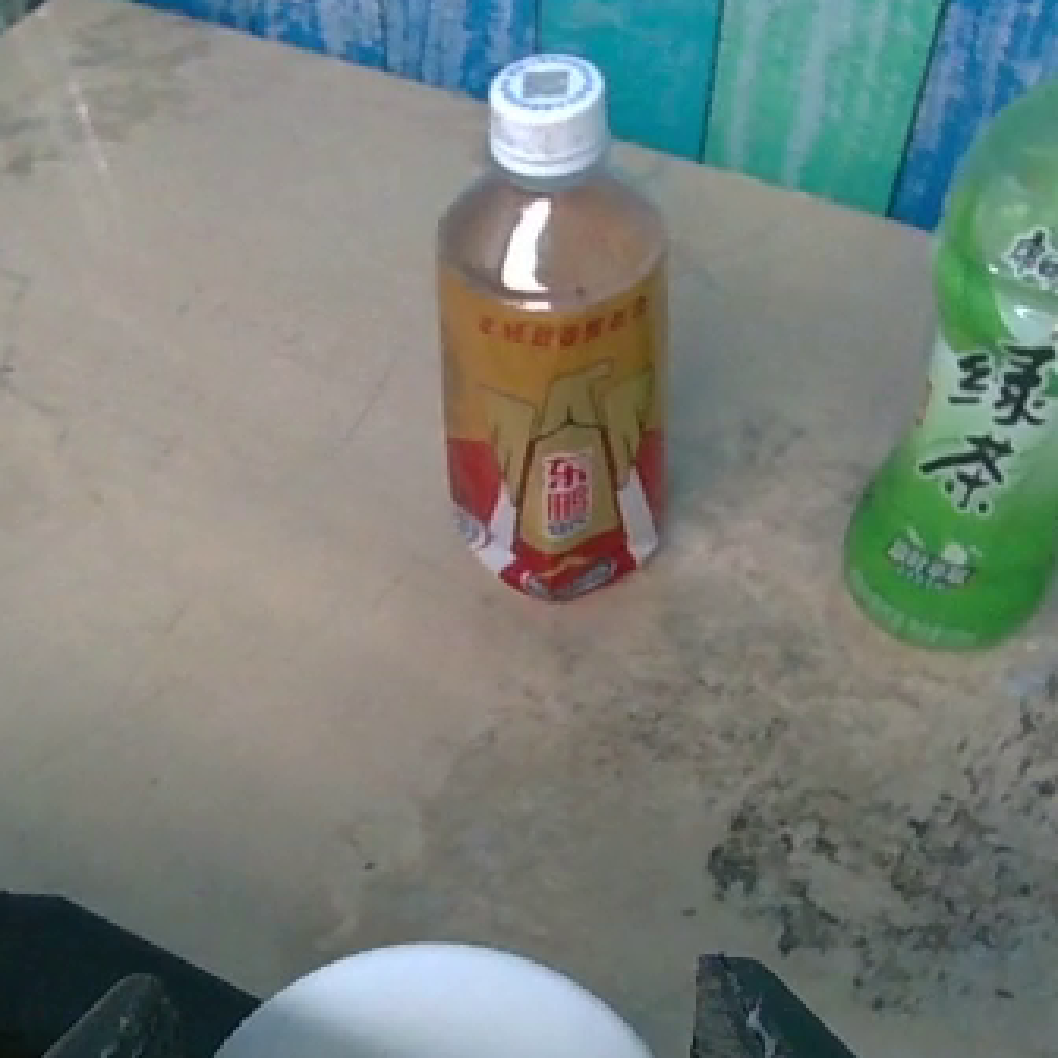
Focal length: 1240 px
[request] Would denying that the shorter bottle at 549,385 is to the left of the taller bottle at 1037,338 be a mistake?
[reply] Yes
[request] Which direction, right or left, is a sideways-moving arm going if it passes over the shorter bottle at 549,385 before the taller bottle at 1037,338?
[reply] Right
